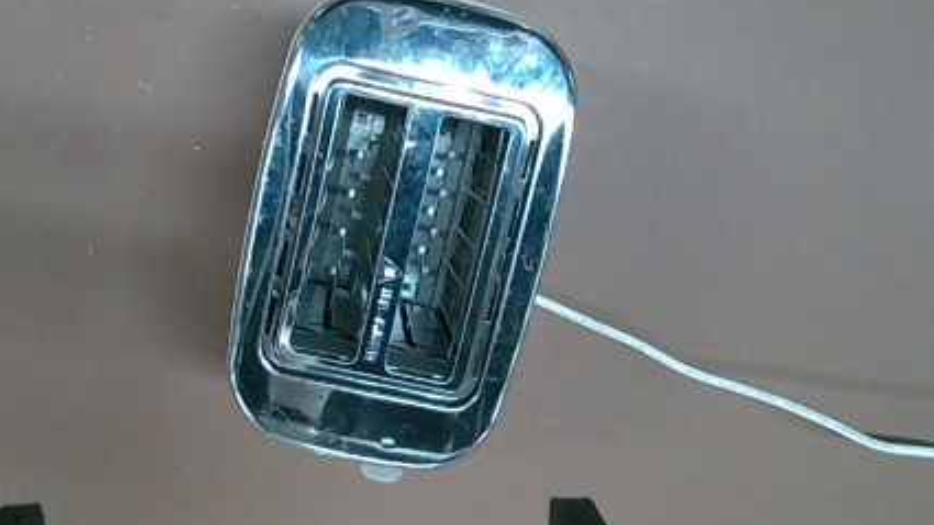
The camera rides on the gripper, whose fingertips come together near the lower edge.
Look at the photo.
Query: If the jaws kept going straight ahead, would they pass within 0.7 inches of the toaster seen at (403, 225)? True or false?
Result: false
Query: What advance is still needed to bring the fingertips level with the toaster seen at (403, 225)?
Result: 0.274 meters in the pointing direction.
